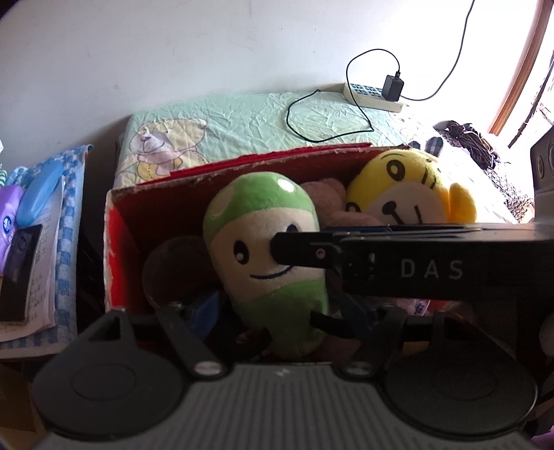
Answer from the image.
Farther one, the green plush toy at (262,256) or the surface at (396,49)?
The surface at (396,49).
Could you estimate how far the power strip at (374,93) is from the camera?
603 millimetres.
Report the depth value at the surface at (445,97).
784 millimetres.
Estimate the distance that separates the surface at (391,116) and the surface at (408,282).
656 millimetres.
